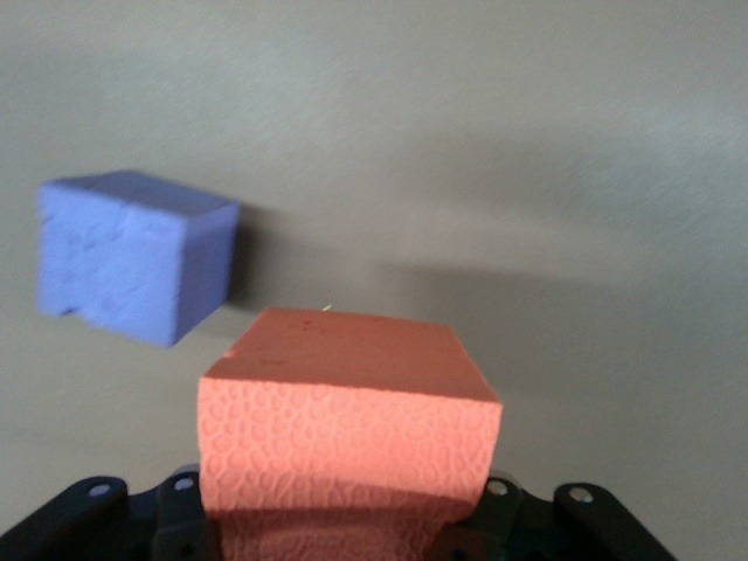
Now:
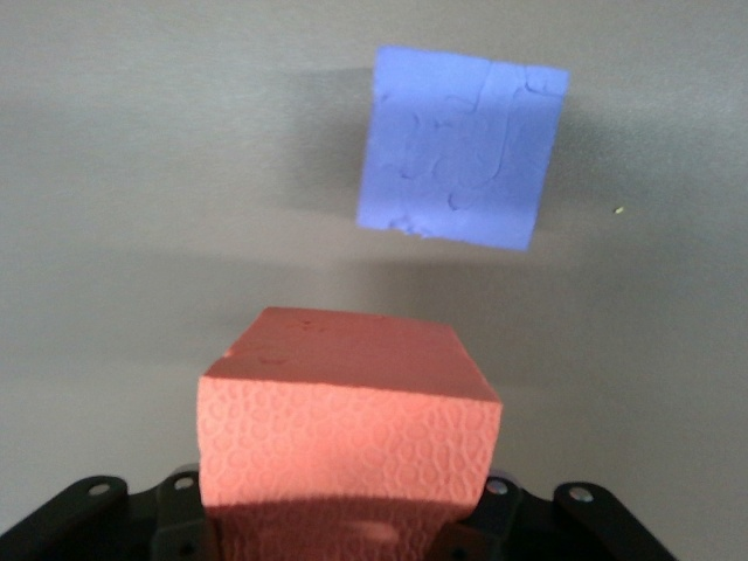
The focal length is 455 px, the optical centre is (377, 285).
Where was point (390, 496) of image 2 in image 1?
moved
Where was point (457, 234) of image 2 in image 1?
[115, 326]
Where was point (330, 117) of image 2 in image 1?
hidden
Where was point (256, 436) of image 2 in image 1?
moved
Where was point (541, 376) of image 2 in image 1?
hidden
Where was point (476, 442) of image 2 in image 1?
moved
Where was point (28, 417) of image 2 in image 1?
out of view
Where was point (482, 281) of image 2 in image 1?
[217, 349]
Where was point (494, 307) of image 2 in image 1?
hidden
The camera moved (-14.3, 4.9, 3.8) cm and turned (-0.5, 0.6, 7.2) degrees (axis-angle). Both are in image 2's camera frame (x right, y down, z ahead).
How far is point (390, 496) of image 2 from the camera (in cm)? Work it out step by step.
In image 1: it moved, so can't triangulate
Depth ≈ 9.7 cm
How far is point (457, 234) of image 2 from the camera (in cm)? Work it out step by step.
In image 1: (115, 326)
Lens distortion: small
Corrected for the turn = (115, 326) rotated by (0.5, -0.6, -7.2) degrees = (116, 355)
Parallax in x = 116 - 457 = -341 px
Pixels from centre = 116 - 377 = -261 px
Depth = (focal length · move right - pixels from centre · move ahead) / parallax = (455 · (-14.3) - (-261) · 3.8) / (-341) = (-6506.5 - (-991.8)) / (-341) = -5514.7 / (-341) = 16.2 cm
